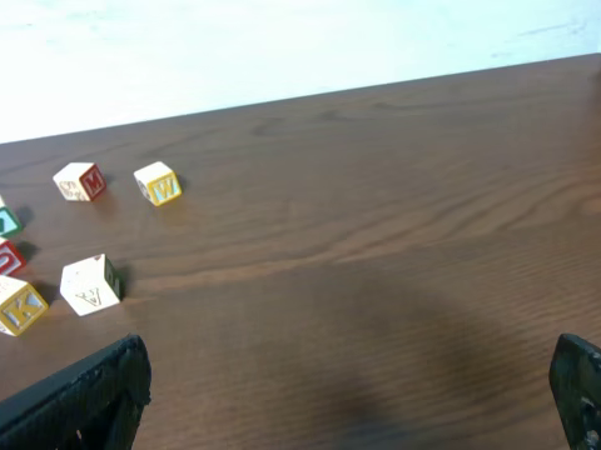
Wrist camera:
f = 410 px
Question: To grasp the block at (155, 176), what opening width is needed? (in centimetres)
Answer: 3.6 cm

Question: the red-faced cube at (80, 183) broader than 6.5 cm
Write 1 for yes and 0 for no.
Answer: 0

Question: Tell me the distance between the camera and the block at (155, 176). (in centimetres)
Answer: 40.2 cm

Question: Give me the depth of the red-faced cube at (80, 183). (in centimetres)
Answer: 41.6 cm

